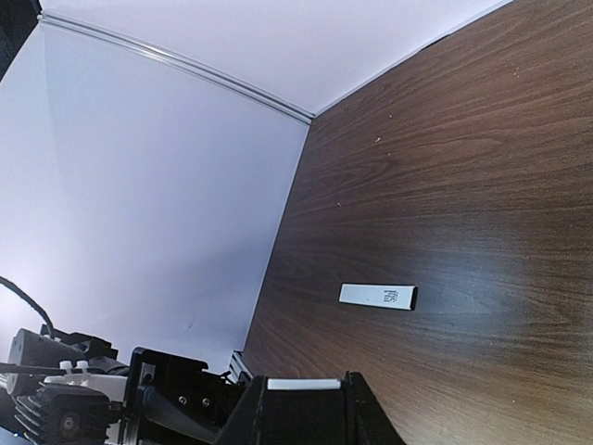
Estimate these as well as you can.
Operator: Between the flat white cover strip at (378,296) and the spot at (59,274), which is nearer the lens?
Robot: The flat white cover strip at (378,296).
Operator: Estimate depth: the spot at (484,58). [inches]
Robot: Approx. 13.7 in.
Operator: How far does the spot at (337,271) lie from the point of view of this shot? [inches]
Robot: Approx. 20.4 in.
Operator: Camera distance of the spot at (321,87)? [inches]
Robot: Approx. 30.6 in.
Operator: What is the depth value of the spot at (206,299)? [inches]
Robot: Approx. 31.3 in.
Operator: From the camera, how far is the spot at (361,58)? [inches]
Robot: Approx. 24.2 in.
Operator: Tell me the distance from the viewpoint to the spot at (94,34). [inches]
Robot: Approx. 25.8 in.
